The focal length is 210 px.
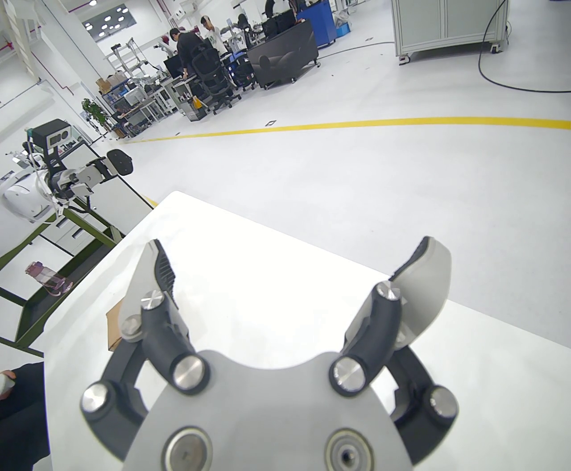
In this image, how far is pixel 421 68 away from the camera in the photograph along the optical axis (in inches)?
84.30

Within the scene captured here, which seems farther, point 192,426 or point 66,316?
point 66,316

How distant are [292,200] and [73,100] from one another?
17.850 ft

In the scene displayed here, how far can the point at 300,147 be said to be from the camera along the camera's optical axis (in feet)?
6.354

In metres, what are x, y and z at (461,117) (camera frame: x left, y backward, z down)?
(-1.240, -1.375, -0.719)

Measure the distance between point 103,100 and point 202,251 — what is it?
4.892 meters

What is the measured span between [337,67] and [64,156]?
3501 mm

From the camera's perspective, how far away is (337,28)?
4029mm

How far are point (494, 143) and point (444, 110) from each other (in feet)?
1.764

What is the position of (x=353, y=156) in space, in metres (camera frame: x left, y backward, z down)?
(-0.528, -1.546, -0.481)

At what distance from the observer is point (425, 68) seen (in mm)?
2108

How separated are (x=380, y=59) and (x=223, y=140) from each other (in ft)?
7.939

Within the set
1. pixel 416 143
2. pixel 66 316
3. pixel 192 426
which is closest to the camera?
pixel 192 426

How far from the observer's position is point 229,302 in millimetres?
376

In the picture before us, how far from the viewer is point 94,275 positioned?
61.0cm

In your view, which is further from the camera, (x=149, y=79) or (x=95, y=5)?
(x=95, y=5)

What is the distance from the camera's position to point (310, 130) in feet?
6.854

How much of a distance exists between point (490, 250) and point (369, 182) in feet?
2.299

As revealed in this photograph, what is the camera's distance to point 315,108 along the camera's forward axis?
240.5 centimetres

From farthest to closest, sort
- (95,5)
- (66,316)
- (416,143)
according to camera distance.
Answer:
(95,5)
(416,143)
(66,316)

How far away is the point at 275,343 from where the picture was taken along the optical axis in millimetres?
298

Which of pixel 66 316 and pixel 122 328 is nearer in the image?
pixel 122 328

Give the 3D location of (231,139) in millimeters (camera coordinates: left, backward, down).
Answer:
(621, -2617, -1021)
